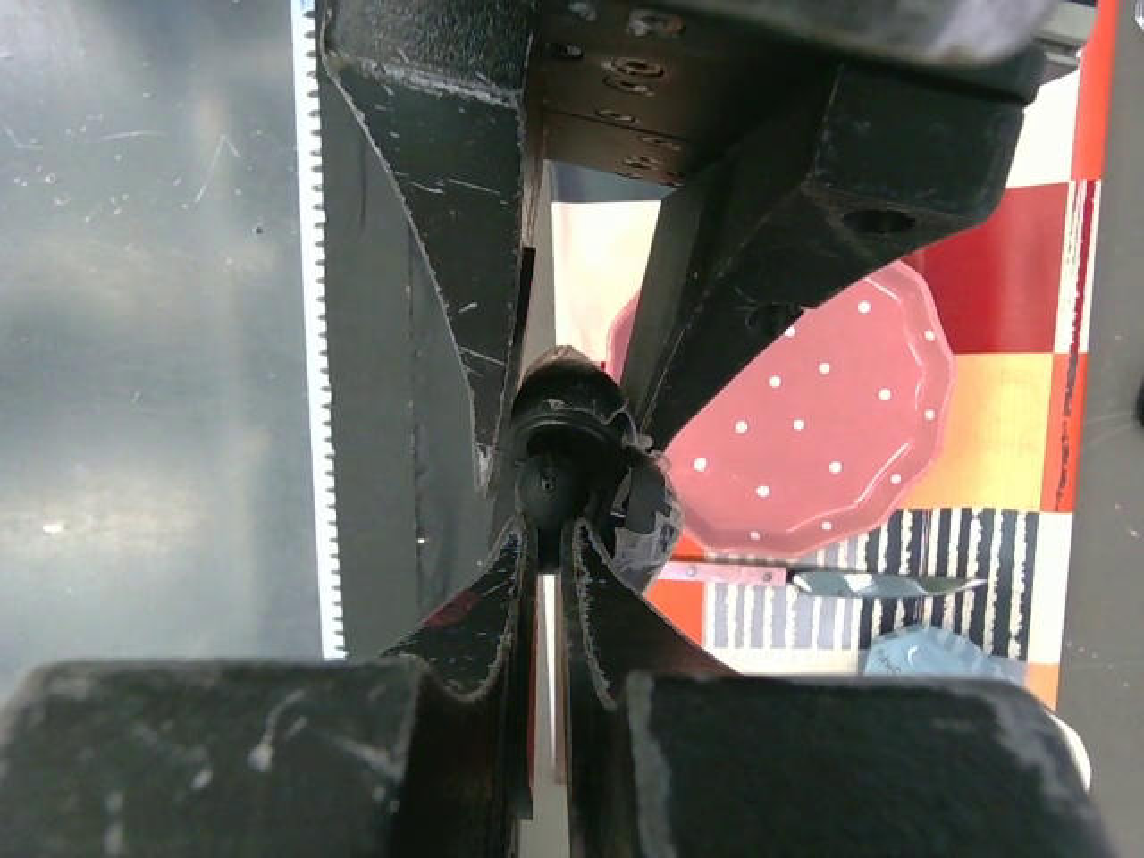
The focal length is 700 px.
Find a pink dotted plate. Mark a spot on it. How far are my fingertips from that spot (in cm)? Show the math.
Where the fingertips would meet: pixel (554, 530), depth: about 14.9 cm
Pink dotted plate: pixel (812, 445), depth: about 41.2 cm
Ahead = object depth - fingertip depth = 41.2 - 14.9 = 26.3 cm
Right of the fingertips: about 14.5 cm
Down from the fingertips: about -1.4 cm
Total distance = sqrt(ahead^2 + right^2 + down^2) = sqrt(26.3^2 + 14.5^2 + (-1.4)^2) = 30.1 cm
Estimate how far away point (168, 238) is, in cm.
43.0
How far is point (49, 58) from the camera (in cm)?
41.7
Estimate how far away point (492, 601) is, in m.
0.10
